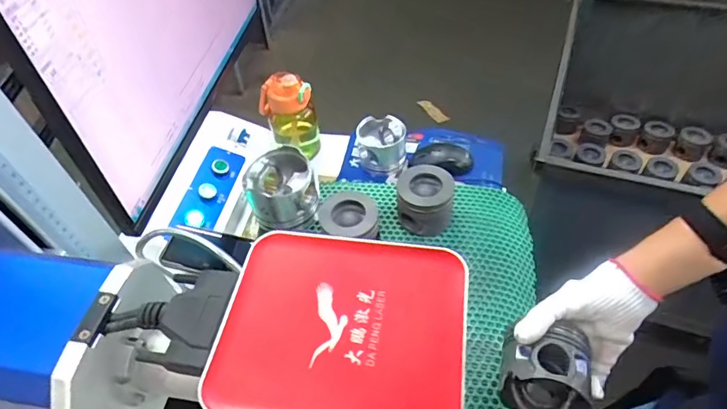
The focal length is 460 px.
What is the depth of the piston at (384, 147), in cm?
86.3
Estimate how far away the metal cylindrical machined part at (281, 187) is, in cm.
76.2
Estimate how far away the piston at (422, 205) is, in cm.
73.7
